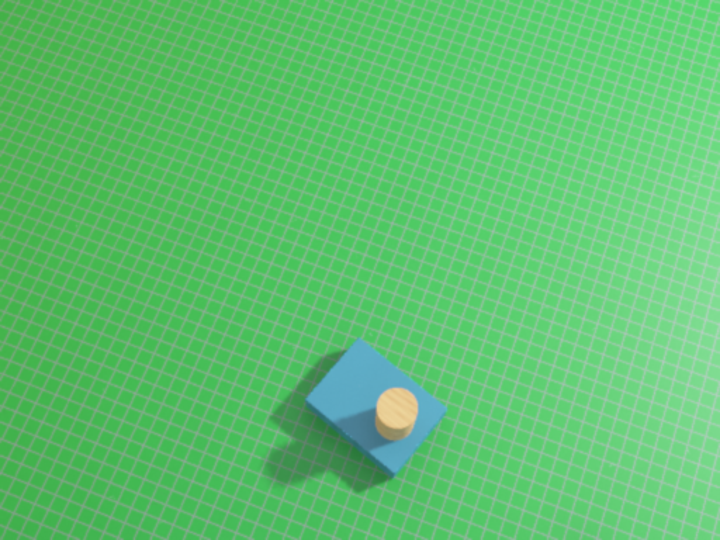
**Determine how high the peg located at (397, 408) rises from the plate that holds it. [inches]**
2.0

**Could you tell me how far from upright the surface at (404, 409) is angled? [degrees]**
90

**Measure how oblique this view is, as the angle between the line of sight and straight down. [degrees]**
20

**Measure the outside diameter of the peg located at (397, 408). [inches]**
1.2

